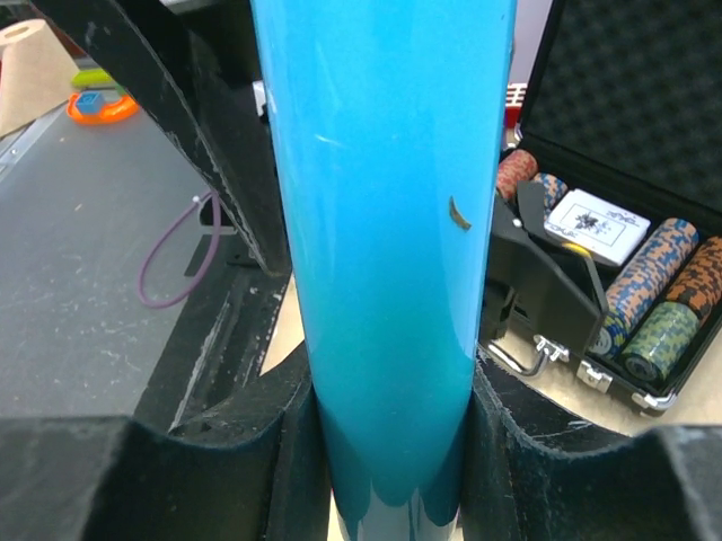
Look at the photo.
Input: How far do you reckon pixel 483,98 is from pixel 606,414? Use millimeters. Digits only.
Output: 425
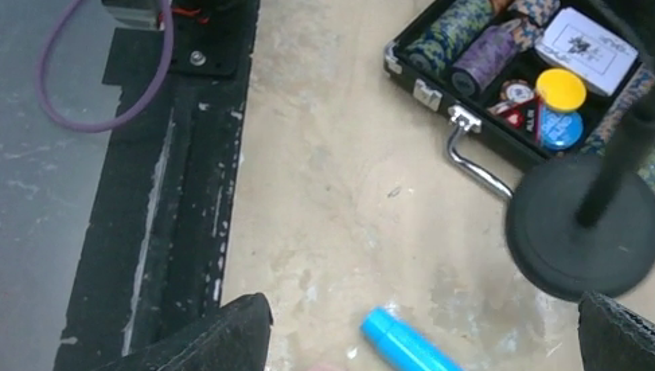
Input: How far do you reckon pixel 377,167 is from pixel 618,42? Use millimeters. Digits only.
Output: 286
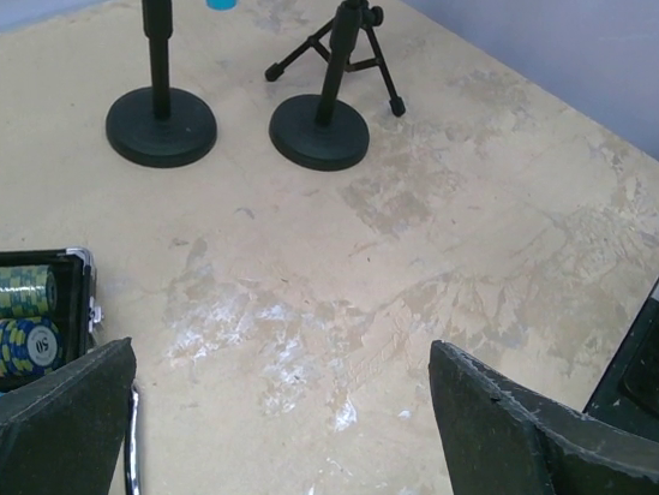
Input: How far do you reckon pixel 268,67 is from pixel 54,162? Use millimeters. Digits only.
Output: 278
